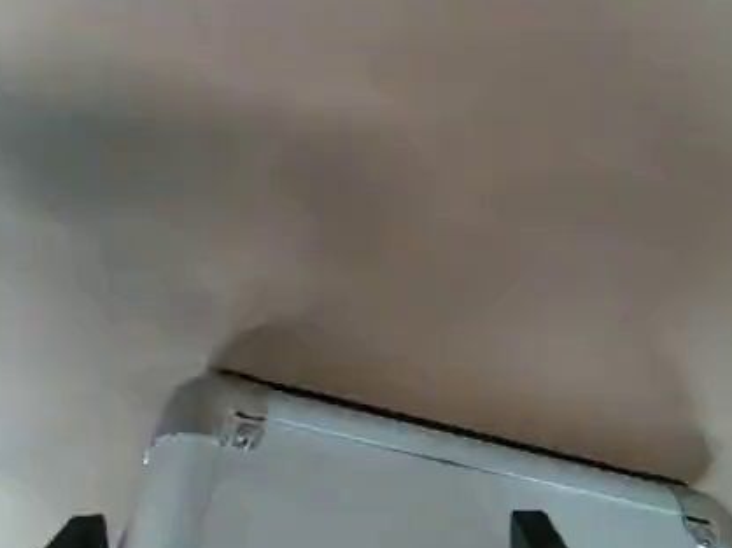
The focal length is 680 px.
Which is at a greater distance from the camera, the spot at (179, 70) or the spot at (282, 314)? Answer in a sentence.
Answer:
Of the spot at (179, 70) and the spot at (282, 314), the camera is farther from the spot at (282, 314).
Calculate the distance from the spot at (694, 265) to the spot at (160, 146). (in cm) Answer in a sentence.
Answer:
Measured in 3D, the distance from the spot at (694, 265) to the spot at (160, 146) is 11.5 cm.
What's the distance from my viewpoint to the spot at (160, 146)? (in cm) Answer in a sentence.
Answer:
The spot at (160, 146) has a depth from the camera of 13.4 cm.
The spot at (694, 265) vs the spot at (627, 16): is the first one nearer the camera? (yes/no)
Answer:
no
